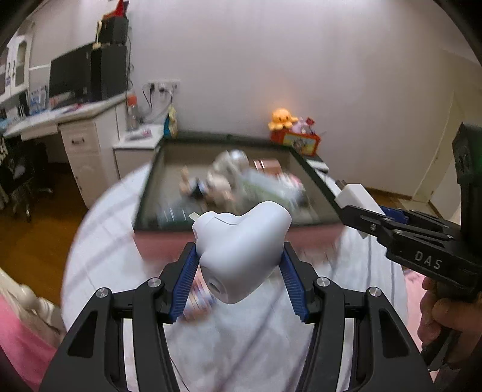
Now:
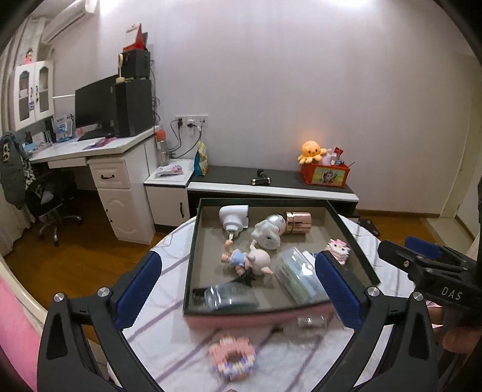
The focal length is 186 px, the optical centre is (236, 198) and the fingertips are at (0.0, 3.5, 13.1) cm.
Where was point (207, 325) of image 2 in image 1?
[158, 248]
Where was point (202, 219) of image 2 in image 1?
[165, 158]
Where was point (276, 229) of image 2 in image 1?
[237, 162]
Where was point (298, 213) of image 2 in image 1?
[265, 160]
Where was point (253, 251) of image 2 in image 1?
[212, 178]
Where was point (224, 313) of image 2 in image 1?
[178, 227]
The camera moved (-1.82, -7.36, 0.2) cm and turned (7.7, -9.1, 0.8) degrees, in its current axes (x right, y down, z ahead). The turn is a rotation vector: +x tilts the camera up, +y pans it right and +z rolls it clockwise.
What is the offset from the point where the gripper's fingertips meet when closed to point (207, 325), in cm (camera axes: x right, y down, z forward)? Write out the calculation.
Same point in image 1: (158, 248)
Lens distortion: too large to triangulate
Depth by eye ~ 19.2 cm
Right of the camera ~ -3.7 cm
Down from the camera ~ 15.9 cm
From the fingertips = (right, down, depth) - fingertips = (-3.7, 15.9, 19.2) - (0.0, 3.5, 13.1) = (-3.7, 12.4, 6.1) cm
Would the fingertips close on that exact spot? no
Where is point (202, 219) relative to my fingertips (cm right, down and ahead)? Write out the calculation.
Same point in image 1: (165, 158)
Lens distortion: too large to triangulate
Depth by eye ~ 37.2 cm
Right of the camera = (x - centre x) * depth / focal length = (202 - 236) * 37.2 / 186 = -6.8 cm
Down from the camera = (y - centre y) * depth / focal length = (219 - 198) * 37.2 / 186 = 4.2 cm
From the fingertips = (right, down, depth) - fingertips = (-6.8, 4.2, 37.2) - (0.0, 3.5, 13.1) = (-6.8, 0.7, 24.1) cm
Would the fingertips close on that exact spot? no
